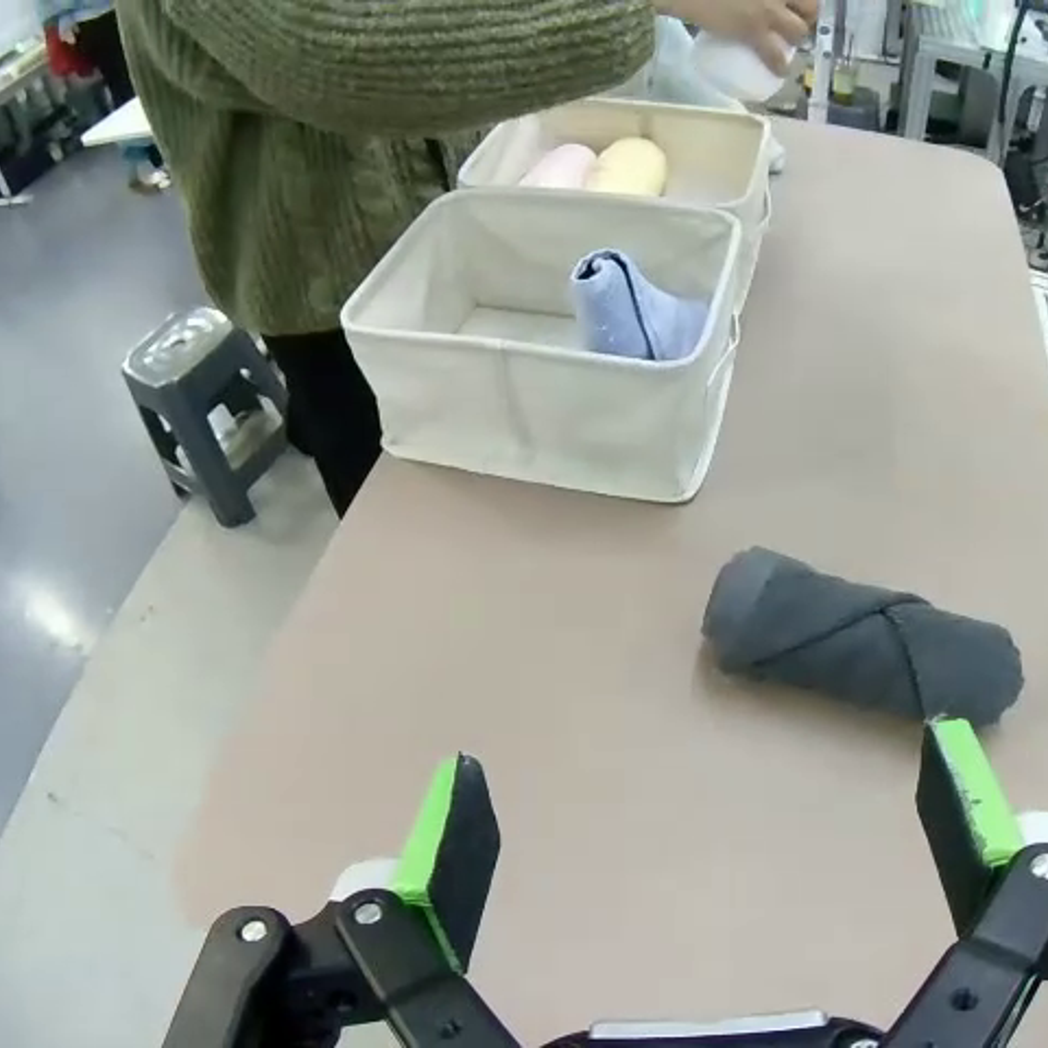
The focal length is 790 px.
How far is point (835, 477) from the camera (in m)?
0.64
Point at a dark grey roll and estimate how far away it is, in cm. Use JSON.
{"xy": [865, 638], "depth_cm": 46.6}
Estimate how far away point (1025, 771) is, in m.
0.48
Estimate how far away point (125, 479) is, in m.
1.88
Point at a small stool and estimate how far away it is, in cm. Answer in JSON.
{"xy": [199, 394], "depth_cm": 154.3}
